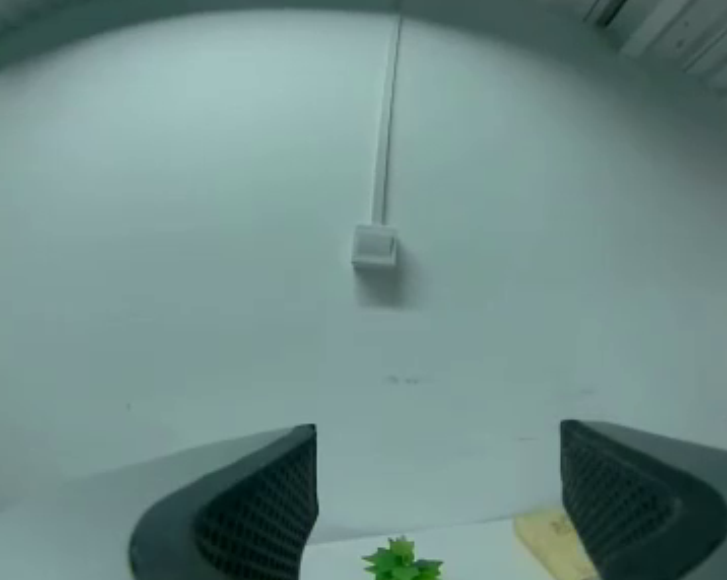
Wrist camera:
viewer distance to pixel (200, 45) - 78cm.
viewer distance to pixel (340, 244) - 66cm.
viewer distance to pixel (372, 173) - 69cm.
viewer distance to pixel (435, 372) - 61cm.
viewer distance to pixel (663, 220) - 65cm.
